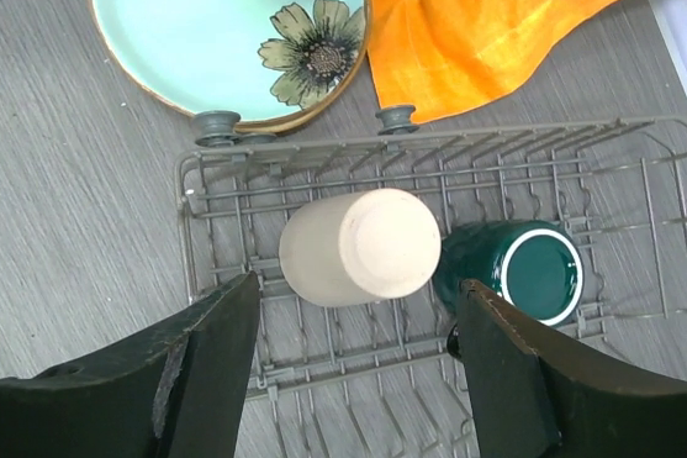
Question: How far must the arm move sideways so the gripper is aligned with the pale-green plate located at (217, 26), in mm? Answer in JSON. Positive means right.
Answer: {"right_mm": -110}

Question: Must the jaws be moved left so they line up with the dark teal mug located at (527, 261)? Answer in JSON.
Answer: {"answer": false}

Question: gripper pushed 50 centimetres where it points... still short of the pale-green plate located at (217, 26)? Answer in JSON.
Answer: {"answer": false}

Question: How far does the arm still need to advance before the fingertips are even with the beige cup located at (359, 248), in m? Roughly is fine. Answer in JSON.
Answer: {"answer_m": 0.08}

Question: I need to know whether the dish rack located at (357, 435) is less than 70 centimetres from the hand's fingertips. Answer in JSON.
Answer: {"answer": true}

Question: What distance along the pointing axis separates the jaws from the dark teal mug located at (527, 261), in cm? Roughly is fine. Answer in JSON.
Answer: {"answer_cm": 12}

